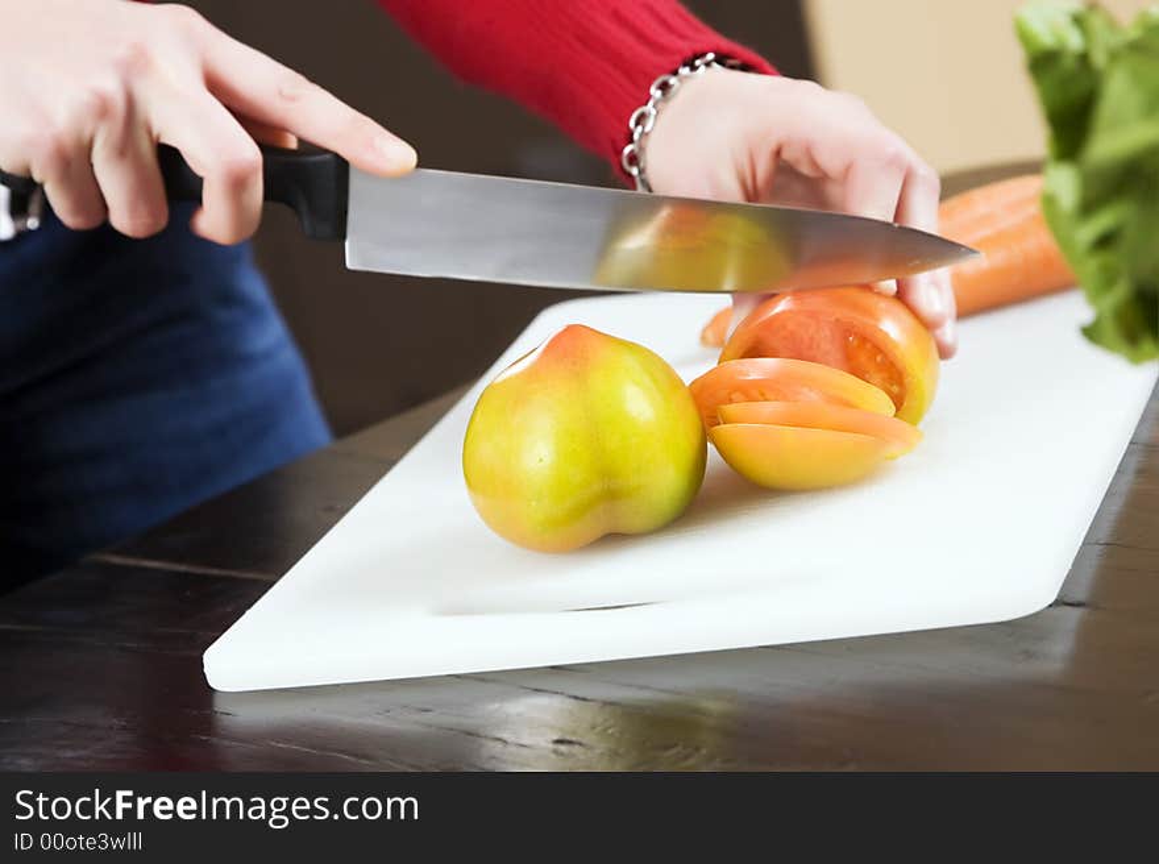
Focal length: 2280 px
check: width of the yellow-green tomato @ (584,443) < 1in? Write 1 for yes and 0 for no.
0

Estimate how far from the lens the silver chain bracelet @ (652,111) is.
33.2in.

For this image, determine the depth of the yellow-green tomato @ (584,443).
25.7in.

